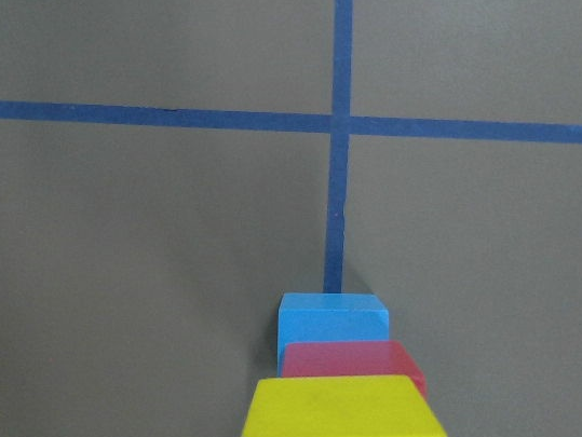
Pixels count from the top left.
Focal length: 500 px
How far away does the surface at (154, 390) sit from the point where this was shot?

28 centimetres

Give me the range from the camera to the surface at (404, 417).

14 centimetres

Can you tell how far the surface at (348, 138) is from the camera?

27 centimetres

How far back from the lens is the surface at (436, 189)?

27 centimetres

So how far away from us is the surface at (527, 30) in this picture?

26 centimetres

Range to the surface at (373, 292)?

27 centimetres

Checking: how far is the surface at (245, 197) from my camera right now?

27 centimetres

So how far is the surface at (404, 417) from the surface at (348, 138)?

16 centimetres

